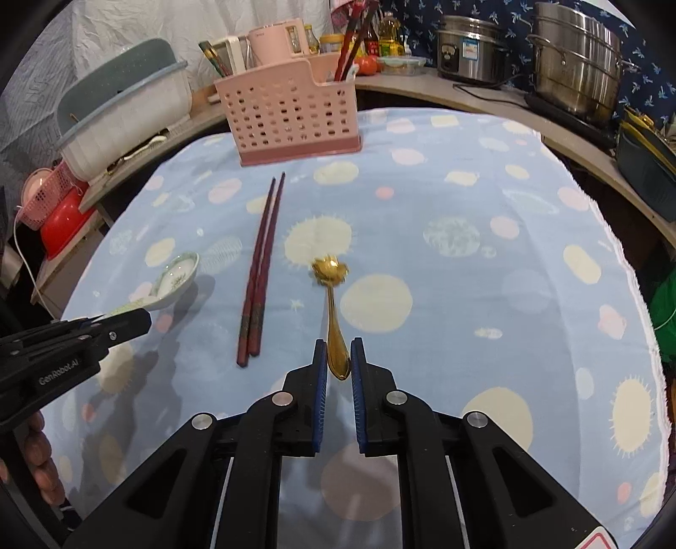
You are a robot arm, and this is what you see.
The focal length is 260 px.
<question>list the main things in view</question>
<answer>Chopsticks, a gold spoon, a small dish, a pink basket, metal cookware, plastic tubs and a spotted blue tablecloth.</answer>
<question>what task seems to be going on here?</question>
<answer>handling tableware, likely picking up or placing utensils</answer>
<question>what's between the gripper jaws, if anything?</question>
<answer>a gold utensil, like a spoon</answer>
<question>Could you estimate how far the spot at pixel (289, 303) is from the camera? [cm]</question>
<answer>19.6</answer>
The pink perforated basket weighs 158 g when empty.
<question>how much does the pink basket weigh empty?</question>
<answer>158 g</answer>
